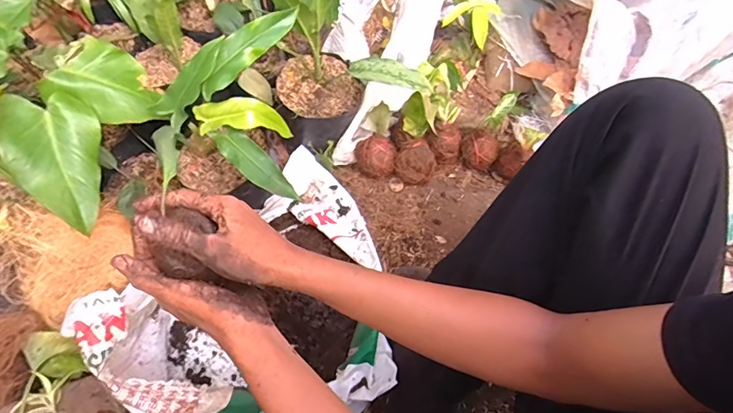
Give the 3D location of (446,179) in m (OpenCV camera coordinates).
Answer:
(0.152, -0.052, 0.848)

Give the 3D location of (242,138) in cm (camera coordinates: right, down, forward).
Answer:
(-17.1, -9.4, 61.4)

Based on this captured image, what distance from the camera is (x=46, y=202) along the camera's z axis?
54.1 cm

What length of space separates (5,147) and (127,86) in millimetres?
165

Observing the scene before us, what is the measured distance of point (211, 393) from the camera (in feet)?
1.716

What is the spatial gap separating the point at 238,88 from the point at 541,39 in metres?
0.575

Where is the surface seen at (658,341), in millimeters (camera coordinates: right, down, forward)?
(202, 93, 307)

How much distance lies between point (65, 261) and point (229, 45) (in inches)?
15.55

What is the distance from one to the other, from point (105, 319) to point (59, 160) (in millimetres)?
211

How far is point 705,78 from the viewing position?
31.99 inches

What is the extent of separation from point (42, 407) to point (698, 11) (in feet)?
3.822

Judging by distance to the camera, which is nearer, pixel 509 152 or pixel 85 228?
pixel 85 228

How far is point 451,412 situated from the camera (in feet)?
2.088

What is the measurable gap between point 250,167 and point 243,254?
25.0 centimetres

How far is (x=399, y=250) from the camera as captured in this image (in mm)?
774

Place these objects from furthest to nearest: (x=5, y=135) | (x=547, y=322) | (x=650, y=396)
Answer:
(x=5, y=135), (x=547, y=322), (x=650, y=396)

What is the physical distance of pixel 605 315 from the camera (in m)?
0.354

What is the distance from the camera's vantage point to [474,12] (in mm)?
875

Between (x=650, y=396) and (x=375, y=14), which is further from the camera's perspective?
(x=375, y=14)

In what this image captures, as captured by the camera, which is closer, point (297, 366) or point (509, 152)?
point (297, 366)

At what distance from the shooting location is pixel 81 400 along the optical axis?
62.5 cm

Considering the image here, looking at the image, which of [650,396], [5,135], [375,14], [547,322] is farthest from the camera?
[375,14]

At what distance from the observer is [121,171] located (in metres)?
0.730
